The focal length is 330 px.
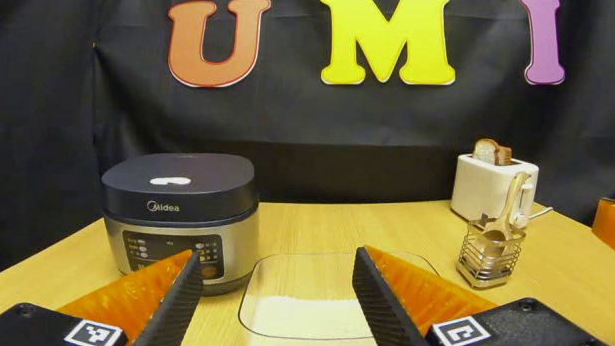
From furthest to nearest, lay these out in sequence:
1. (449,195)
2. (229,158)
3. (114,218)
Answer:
(449,195) → (229,158) → (114,218)

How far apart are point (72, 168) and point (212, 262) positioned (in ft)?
2.416

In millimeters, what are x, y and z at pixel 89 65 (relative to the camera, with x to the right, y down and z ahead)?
(-678, -352, 762)

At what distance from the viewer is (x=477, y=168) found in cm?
62.4

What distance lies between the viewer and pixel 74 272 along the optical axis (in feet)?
1.226

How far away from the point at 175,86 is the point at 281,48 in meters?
0.314

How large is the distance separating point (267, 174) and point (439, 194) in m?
0.463

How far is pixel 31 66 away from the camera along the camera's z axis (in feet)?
1.963

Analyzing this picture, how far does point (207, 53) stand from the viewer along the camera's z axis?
76.1cm

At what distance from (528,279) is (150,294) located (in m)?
0.516

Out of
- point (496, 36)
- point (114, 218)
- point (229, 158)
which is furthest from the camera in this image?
point (496, 36)

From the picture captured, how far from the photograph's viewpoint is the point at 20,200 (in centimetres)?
63.9

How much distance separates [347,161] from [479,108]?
1.199 feet

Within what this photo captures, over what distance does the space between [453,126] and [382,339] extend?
718 mm

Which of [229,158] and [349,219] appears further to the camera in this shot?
[349,219]

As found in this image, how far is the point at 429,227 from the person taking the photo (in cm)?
64.8

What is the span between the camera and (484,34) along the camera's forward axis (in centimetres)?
62.0

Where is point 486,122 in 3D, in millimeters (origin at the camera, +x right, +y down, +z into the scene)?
(448, -123, 694)

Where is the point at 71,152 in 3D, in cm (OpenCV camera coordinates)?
(-70.6, -3.8, 76.6)

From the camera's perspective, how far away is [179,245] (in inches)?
13.21

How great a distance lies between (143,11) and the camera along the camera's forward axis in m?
0.745

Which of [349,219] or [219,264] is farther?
[349,219]

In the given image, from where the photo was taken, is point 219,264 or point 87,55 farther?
point 87,55
